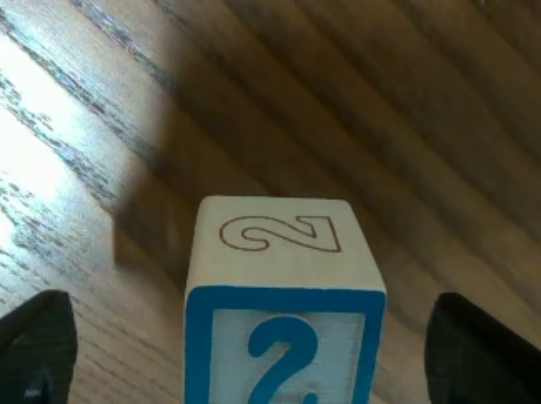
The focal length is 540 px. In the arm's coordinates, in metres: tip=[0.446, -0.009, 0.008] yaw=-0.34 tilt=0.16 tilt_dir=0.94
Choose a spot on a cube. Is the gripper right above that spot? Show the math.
Cube: pixel (283, 286)
Spot straight below the gripper: (240, 321)
Error right in the image ≈ 0.006 m
Error up in the image ≈ 0.016 m
Image right, in the arm's axes = (cos(yaw), sin(yaw)) = (cos(-0.34), sin(-0.34)) = (0.943, -0.333)
Image up, in the arm's axes = (-sin(yaw), cos(yaw)) = (0.333, 0.943)
Move = error right × image right + error up × image up = 0.006 × (0.943, -0.333) + 0.016 × (0.333, 0.943) = (0.011, 0.013) m
Goal = tip + move = (0.446, -0.009) + (0.011, 0.013) = (0.457, 0.004) m
Distance to move = √(0.011² + 0.013²) = 0.017 m
Lined up (within 0.02 m)? 0.017 < 0.02, so yes
